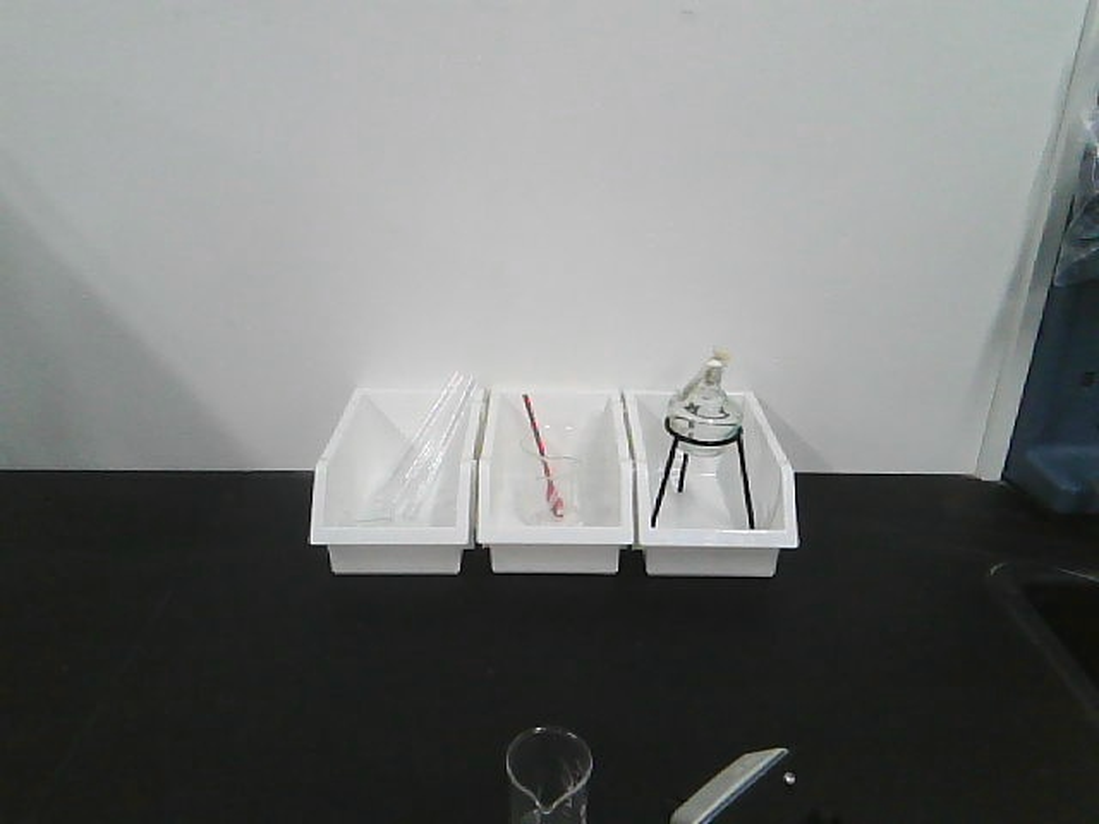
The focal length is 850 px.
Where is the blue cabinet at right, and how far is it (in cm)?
(1053, 452), 99.2 cm
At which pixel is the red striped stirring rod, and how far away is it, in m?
(557, 503), 0.960 m
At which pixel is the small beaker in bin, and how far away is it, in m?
(564, 469), 1.001 m
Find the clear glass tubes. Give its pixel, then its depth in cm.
(431, 452), 99.8 cm
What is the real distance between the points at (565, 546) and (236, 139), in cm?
55.5
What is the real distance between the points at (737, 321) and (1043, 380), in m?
0.353
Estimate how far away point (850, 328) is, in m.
0.984
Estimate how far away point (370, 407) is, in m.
1.003
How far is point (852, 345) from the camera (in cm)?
98.9
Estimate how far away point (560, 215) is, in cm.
92.4
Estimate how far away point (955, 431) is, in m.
1.036
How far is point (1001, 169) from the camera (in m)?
0.903
